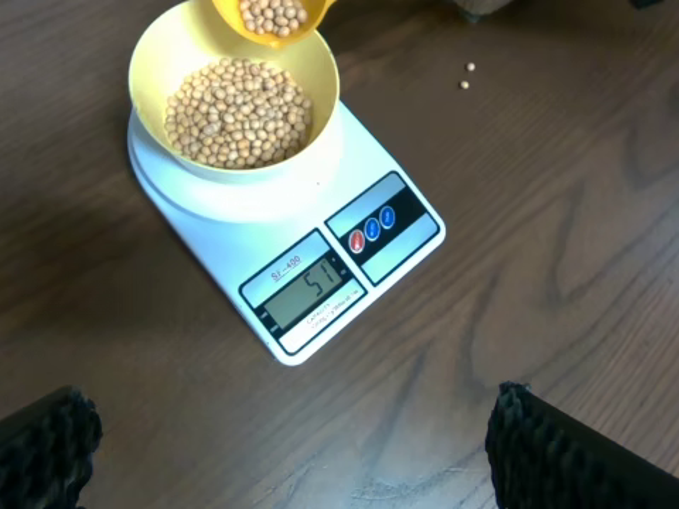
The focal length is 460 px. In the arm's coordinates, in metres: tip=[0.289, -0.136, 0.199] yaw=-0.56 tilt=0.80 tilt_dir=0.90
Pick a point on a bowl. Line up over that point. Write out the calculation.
Bowl: pixel (188, 37)
Where the gripper would land: (258, 416)
Gap right in the picture ≈ -0.055 m
Gap up in the picture ≈ 0.219 m
Picture right, in the arm's axes = (cos(yaw), sin(yaw)) = (cos(-0.56), sin(-0.56)) = (0.847, -0.531)
Picture up, in the arm's axes = (-sin(yaw), cos(yaw)) = (0.531, 0.847)
Move = gap right × picture right + gap up × picture up = -0.055 × (0.847, -0.531) + 0.219 × (0.531, 0.847) = (0.070, 0.215) m
New position = tip + move = (0.289, -0.136) + (0.070, 0.215) = (0.359, 0.079) m
Length of the move = √(0.070² + 0.215²) = 0.226 m
Lined up before moving (within 0.02 m)? 0.226 ≥ 0.02, so no
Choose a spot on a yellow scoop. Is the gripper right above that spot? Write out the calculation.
Yellow scoop: pixel (302, 34)
Where the gripper would land: (258, 416)
Gap right in the picture ≈ 0.011 m
Gap up in the picture ≈ 0.195 m
Picture right, in the arm's axes = (cos(yaw), sin(yaw)) = (cos(-0.56), sin(-0.56)) = (0.847, -0.531)
Picture up, in the arm's axes = (-sin(yaw), cos(yaw)) = (0.531, 0.847)
Move = gap right × picture right + gap up × picture up = 0.011 × (0.847, -0.531) + 0.195 × (0.531, 0.847) = (0.113, 0.159) m
New position = tip + move = (0.289, -0.136) + (0.113, 0.159) = (0.402, 0.023) m
Length of the move = √(0.113² + 0.159²) = 0.195 m
Lined up (within 0.02 m)? 0.195 ≥ 0.02, so no
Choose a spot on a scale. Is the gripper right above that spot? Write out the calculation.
Scale: pixel (309, 239)
Where the gripper would land: (258, 416)
Gap right in the picture ≈ 0.028 m
Gap up in the picture ≈ 0.110 m
Picture right, in the arm's axes = (cos(yaw), sin(yaw)) = (cos(-0.56), sin(-0.56)) = (0.847, -0.531)
Picture up, in the arm's axes = (-sin(yaw), cos(yaw)) = (0.531, 0.847)
Move = gap right × picture right + gap up × picture up = 0.028 × (0.847, -0.531) + 0.110 × (0.531, 0.847) = (0.082, 0.078) m
New position = tip + move = (0.289, -0.136) + (0.082, 0.078) = (0.371, -0.058) m
Length of the move = √(0.082² + 0.078²) = 0.113 m
Lined up (within 0.02 m)? 0.113 ≥ 0.02, so no
